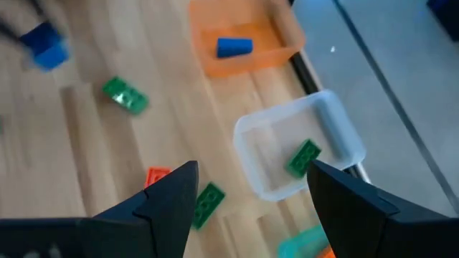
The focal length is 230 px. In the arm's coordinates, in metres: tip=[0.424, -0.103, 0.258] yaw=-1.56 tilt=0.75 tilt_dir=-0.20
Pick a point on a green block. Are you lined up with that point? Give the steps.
Green block: at (131, 99)
Spot straight below the gripper: (207, 202)
Gap right in the picture ≈ -0.126 m
Gap up in the picture ≈ 0.150 m
Picture right, in the arm's axes = (cos(yaw), sin(yaw)) = (cos(-1.56), sin(-1.56)) = (0.011, -1.000)
Picture up, in the arm's axes = (-sin(yaw), cos(yaw)) = (1.000, 0.011)
Move = gap right × picture right + gap up × picture up = -0.126 × (0.011, -1.000) + 0.150 × (1.000, 0.011) = (0.149, 0.128) m
Goal = tip + move = (0.424, -0.103) + (0.149, 0.128) = (0.573, 0.025) m
Distance to move = √(0.149² + 0.128²) = 0.196 m
Lined up (within 0.02 m)? 0.196 ≥ 0.02, so no
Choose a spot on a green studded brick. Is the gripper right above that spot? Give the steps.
Green studded brick: at (308, 151)
Spot straight below the gripper: (207, 202)
Gap right in the picture ≈ 0.167 m
Gap up in the picture ≈ 0.086 m
Picture right, in the arm's axes = (cos(yaw), sin(yaw)) = (cos(-1.56), sin(-1.56)) = (0.011, -1.000)
Picture up, in the arm's axes = (-sin(yaw), cos(yaw)) = (1.000, 0.011)
Move = gap right × picture right + gap up × picture up = 0.167 × (0.011, -1.000) + 0.086 × (1.000, 0.011) = (0.088, -0.166) m
Goal = tip + move = (0.424, -0.103) + (0.088, -0.166) = (0.512, -0.269) m
Distance to move = √(0.088² + (-0.166)²) = 0.188 m
Lined up (within 0.02 m)? 0.188 ≥ 0.02, so no
